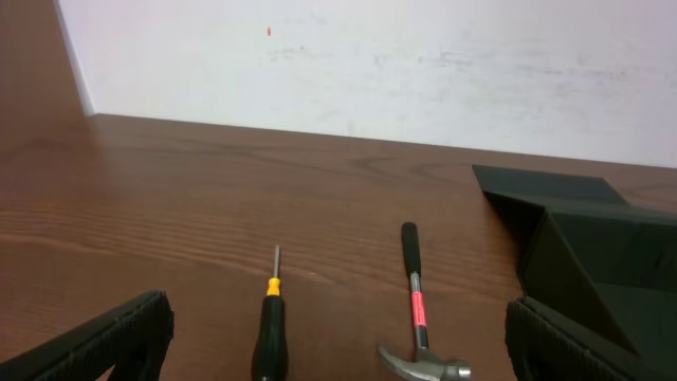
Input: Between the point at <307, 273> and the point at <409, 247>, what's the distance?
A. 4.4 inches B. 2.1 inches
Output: A. 4.4 inches
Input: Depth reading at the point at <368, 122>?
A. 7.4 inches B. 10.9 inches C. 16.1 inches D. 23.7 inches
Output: D. 23.7 inches
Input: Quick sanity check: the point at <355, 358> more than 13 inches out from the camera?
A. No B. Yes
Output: A. No
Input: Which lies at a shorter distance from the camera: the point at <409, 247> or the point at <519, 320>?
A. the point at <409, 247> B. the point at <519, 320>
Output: B. the point at <519, 320>
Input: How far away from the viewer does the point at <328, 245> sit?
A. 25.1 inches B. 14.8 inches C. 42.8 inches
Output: B. 14.8 inches
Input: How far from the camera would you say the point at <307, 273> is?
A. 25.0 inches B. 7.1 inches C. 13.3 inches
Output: C. 13.3 inches
